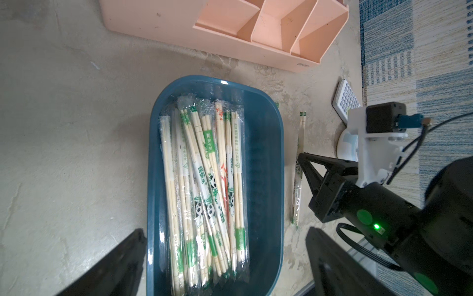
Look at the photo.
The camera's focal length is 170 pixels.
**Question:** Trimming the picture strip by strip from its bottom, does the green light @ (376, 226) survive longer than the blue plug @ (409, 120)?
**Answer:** no

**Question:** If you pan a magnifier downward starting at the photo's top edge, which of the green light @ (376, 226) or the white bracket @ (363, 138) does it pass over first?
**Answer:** the white bracket

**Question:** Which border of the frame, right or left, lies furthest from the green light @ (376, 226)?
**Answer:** left

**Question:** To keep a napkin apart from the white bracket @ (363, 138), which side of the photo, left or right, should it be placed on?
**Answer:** left

